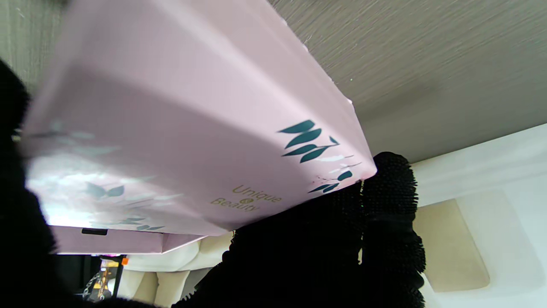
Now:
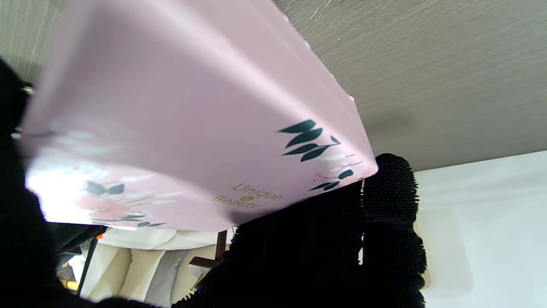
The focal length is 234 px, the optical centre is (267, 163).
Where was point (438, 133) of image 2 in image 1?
[471, 100]
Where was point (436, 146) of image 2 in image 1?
[471, 117]
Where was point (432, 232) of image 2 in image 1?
[481, 218]
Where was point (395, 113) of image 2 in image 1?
[416, 80]
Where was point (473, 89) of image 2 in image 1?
[510, 32]
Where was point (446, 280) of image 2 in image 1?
[509, 273]
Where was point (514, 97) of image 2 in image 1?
out of view
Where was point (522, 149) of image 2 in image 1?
out of view
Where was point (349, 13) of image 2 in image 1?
out of view
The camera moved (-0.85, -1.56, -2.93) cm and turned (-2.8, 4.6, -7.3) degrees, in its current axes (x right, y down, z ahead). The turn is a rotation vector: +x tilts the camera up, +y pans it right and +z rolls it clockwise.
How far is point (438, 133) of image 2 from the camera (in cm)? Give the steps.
In image 1: (471, 100)
Lens distortion: small
Without the rotation = (471, 100) rotated by (2.8, -4.6, 7.3) degrees = (449, 116)
Parallax in y = 116 - 133 = -17 px
Pixels from centre = 116 - 163 = -47 px
Depth = (focal length * move down - pixels from centre * move ahead) / parallax = (234 * (-1.56) - (-47) * (-2.93)) / (-17) = (-365.04 - 137.71) / (-17) = -502.75 / (-17) = 29.6 cm
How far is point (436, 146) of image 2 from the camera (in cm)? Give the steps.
In image 1: (471, 117)
Lens distortion: small
Without the rotation = (471, 117) rotated by (2.8, -4.6, 7.3) degrees = (446, 132)
Parallax in y = 132 - 146 = -14 px
Pixels from centre = 132 - 163 = -31 px
Depth = (focal length * move down - pixels from centre * move ahead) / parallax = (234 * (-1.56) - (-31) * (-2.93)) / (-14) = (-365.04 - 90.83) / (-14) = -455.87 / (-14) = 32.6 cm
